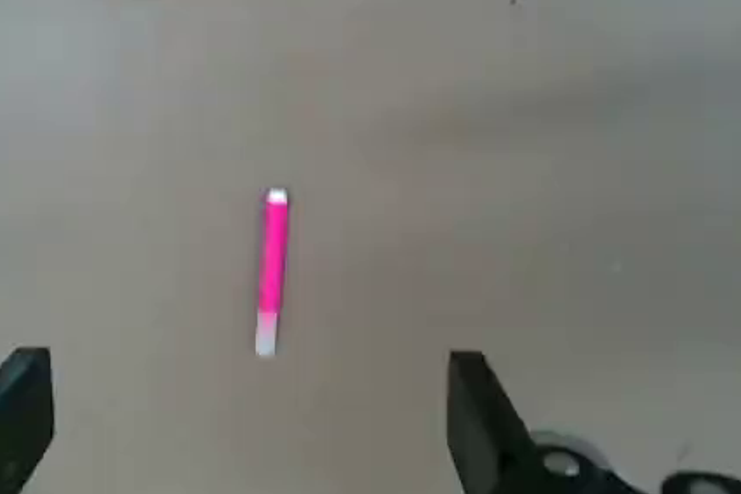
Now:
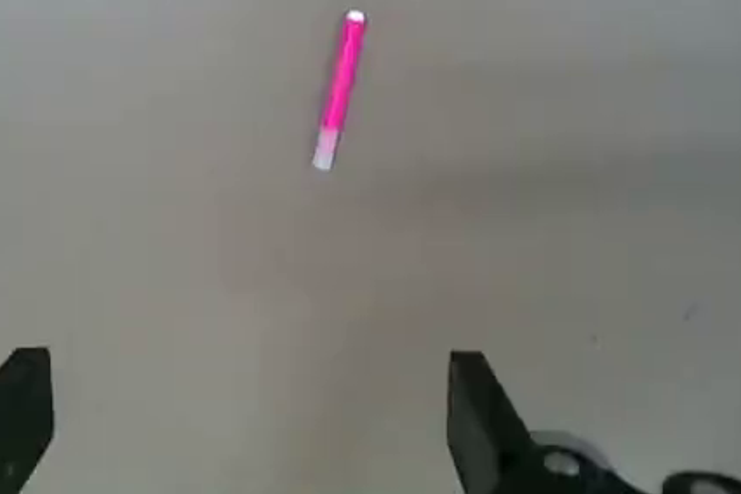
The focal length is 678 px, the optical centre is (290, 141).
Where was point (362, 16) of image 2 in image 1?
[284, 195]
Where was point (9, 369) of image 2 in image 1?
on the gripper
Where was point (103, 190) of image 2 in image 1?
hidden
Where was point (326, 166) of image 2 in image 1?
[270, 349]
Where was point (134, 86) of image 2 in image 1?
[56, 289]
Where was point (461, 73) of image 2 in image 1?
[399, 239]
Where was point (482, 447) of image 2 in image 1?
on the gripper
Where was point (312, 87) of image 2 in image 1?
[242, 271]
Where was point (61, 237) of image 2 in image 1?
hidden
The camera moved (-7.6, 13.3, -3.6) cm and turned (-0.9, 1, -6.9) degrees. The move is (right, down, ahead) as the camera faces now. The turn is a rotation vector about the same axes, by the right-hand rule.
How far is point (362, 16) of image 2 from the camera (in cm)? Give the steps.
Match in image 1: (284, 195)
Lens distortion: small
With the camera's turn undone = (284, 195) rotated by (0.9, -1, 6.9) degrees = (266, 183)
Shift in y = 183 − 16 = 167 px
Pixels from centre = 183 − 141 = 42 px
Depth = (focal length × move down − pixels from centre × move ahead) / shift = (678 × 13.3 − 42 × (-3.6)) / 167 = (9017.4 − (-151.2)) / 167 = 9168.6 / 167 = 54.9 cm
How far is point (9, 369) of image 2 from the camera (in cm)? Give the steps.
Match in image 1: it moves with the camera, so can't triangulate
Depth by eye ≈ 12.8 cm
